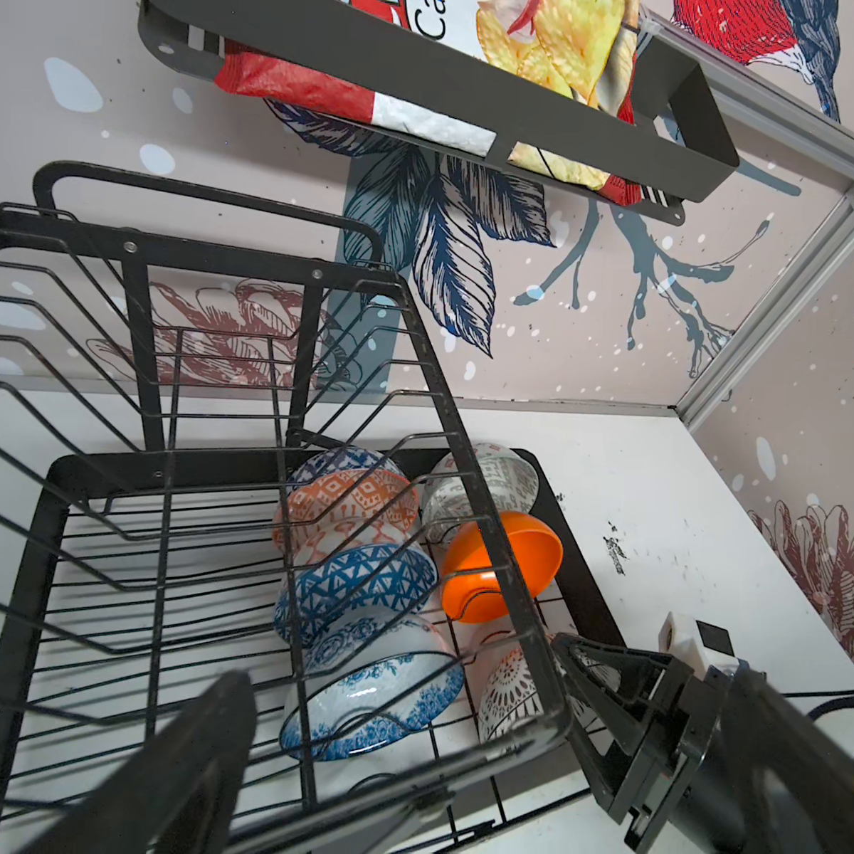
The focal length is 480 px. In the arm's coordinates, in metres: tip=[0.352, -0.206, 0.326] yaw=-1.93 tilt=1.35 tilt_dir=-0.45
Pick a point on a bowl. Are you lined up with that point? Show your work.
Bowl: pixel (470, 594)
Going straight down, the gripper lands at: (381, 808)
Gap right in the picture ≈ 0.098 m
Gap up in the picture ≈ 0.192 m
Picture right, in the arm's axes = (cos(yaw), sin(yaw)) = (cos(-1.93), sin(-1.93)) = (-0.352, -0.936)
Picture up, in the arm's axes = (-sin(yaw), cos(yaw)) = (0.936, -0.352)
Move = gap right · picture right + gap up · picture up = 0.098 · (-0.352, -0.936) + 0.192 · (0.936, -0.352) = (0.145, -0.159) m
New position = tip + move = (0.352, -0.206) + (0.145, -0.159) = (0.497, -0.365) m
Length of the move = √(0.145² + (-0.159)²) = 0.215 m
Lined up (within 0.02 m)? 0.215 ≥ 0.02, so no
